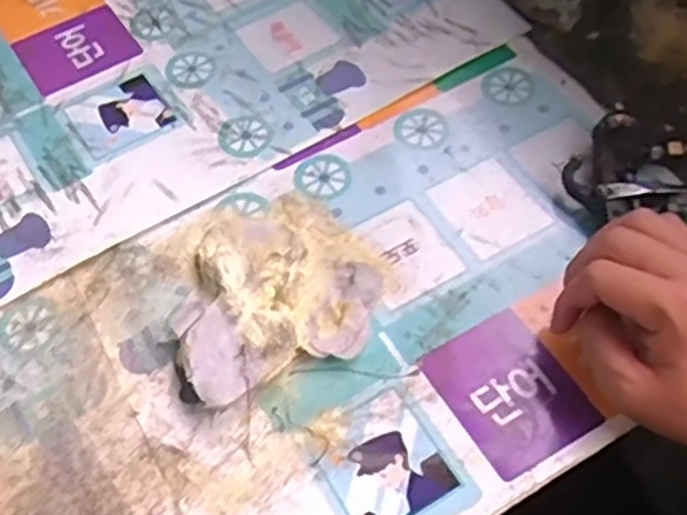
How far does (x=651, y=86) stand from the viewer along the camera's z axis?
51.3 centimetres

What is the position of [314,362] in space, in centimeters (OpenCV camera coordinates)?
(-1.7, 6.2, 44.2)

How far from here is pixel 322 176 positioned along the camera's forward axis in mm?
525

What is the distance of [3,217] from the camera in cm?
50.7

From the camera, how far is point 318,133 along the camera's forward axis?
21.26 inches

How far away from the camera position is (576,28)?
0.568m

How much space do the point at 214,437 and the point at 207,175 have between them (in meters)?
0.188

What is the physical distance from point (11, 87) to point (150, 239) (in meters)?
0.187

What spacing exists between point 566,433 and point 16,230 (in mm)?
371

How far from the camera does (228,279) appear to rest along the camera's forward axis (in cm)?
46.5

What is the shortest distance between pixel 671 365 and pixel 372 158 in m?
0.243

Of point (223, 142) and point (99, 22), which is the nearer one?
point (223, 142)

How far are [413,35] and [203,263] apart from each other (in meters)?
0.249

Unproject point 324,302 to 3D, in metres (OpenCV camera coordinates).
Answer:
(-0.012, 0.027, 0.460)

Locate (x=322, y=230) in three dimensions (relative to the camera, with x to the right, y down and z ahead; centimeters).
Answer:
(-1.4, -1.8, 49.8)

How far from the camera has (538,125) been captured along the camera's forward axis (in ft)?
1.760

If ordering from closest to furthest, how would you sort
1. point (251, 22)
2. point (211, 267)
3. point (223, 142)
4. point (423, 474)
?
point (423, 474), point (211, 267), point (223, 142), point (251, 22)

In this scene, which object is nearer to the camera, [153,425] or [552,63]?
[153,425]

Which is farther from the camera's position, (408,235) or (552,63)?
(552,63)

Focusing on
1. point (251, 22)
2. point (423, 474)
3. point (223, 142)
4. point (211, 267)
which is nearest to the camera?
point (423, 474)

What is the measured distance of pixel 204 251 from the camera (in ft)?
1.576

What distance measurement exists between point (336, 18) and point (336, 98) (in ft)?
0.259

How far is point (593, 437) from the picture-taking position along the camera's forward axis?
1.365 ft
